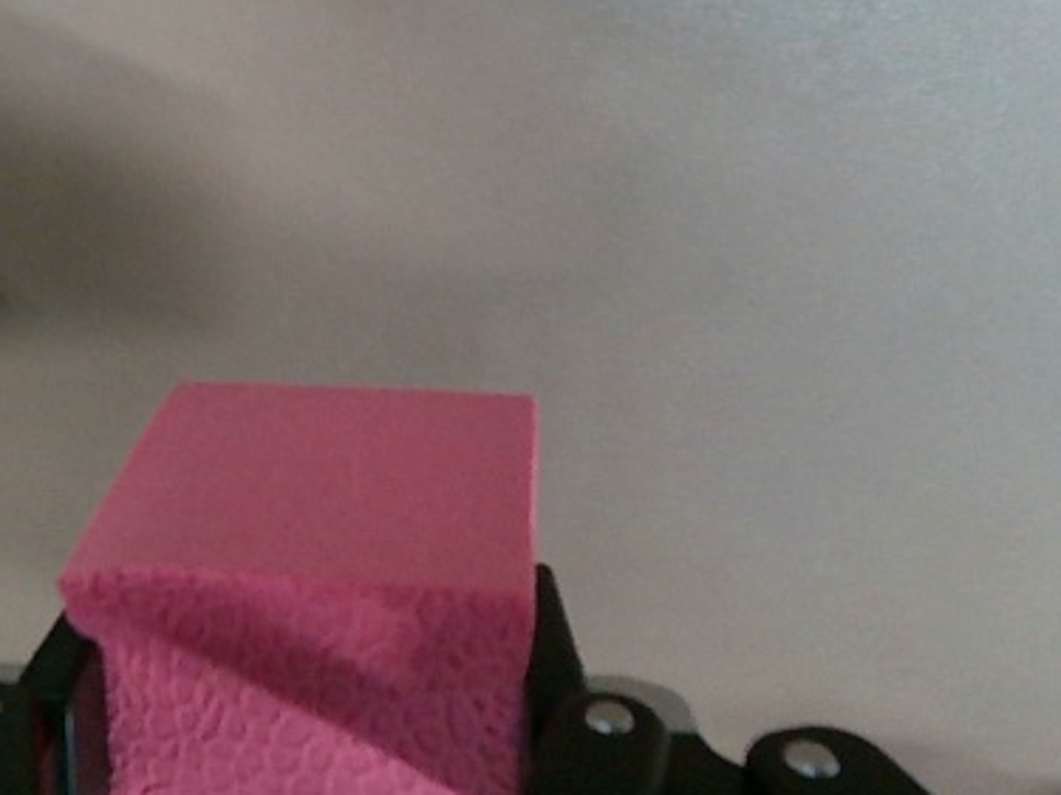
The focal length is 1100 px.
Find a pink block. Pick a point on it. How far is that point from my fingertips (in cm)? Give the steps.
Where the fingertips would meet: at (322, 650), depth ≈ 16.4 cm
Pink block: at (298, 578), depth ≈ 12.9 cm
Forward = object depth - fingertip depth = 12.9 - 16.4 = -3.5 cm
Right of the fingertips ≈ -0.1 cm
Down from the fingertips ≈ -2.2 cm
Total distance = sqrt(forward^2 + right^2 + down^2) = sqrt((-3.5)^2 + (-0.1)^2 + (-2.2)^2) = 4.1 cm
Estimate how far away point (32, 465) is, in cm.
28.1
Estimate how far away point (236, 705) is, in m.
0.13
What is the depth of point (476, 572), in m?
0.13
